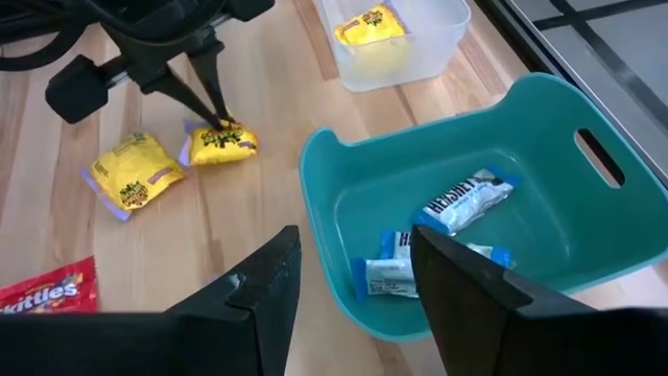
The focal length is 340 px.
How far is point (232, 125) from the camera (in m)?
0.321
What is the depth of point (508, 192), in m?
0.273
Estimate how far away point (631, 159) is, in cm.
21.0
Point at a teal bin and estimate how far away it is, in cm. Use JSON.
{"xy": [580, 228], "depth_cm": 24.8}
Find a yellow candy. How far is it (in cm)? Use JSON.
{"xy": [133, 171], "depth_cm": 30.2}
